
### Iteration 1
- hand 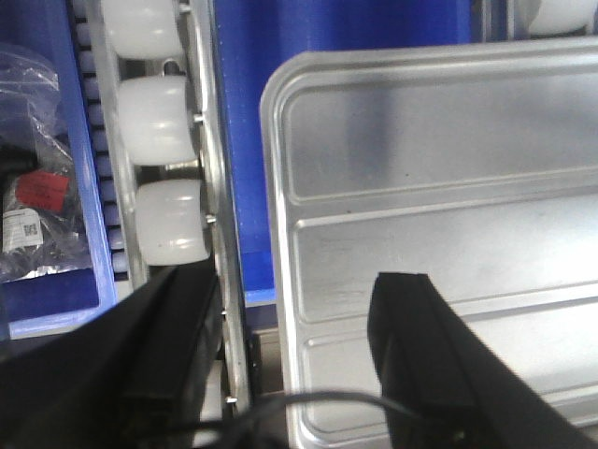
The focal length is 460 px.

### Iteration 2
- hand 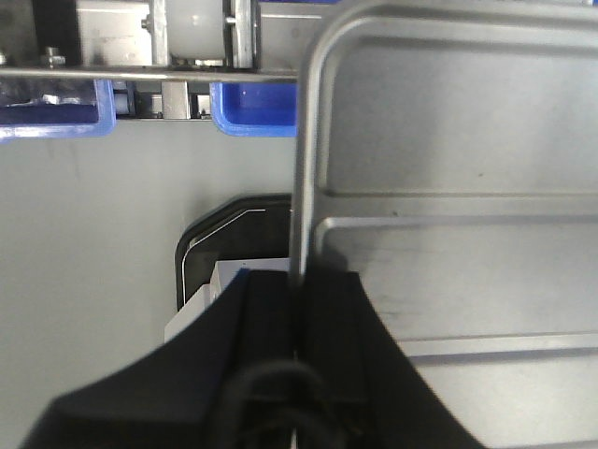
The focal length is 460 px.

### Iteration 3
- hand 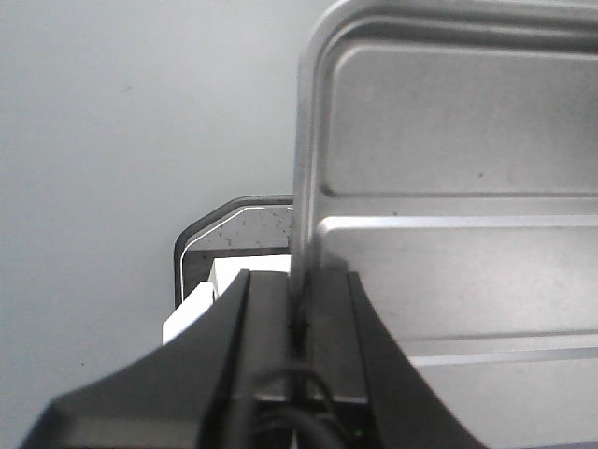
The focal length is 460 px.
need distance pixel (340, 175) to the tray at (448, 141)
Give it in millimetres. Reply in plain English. My estimate is 31 mm.
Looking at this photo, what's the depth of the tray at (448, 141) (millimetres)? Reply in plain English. Roughly 124 mm.
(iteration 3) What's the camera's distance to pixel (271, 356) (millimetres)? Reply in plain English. 93 mm, roughly.
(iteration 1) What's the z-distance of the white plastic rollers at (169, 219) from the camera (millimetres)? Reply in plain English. Its depth is about 163 mm.
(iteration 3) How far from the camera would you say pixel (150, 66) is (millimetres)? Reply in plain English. 878 mm or so.
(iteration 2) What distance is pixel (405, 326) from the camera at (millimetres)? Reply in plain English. Roughly 132 mm from the viewpoint.
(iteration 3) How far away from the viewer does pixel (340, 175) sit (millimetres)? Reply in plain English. Roughly 124 mm.
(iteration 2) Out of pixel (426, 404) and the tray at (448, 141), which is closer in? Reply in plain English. Pixel (426, 404), by the look of it.
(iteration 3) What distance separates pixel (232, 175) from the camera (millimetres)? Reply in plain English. Depth: 961 mm.
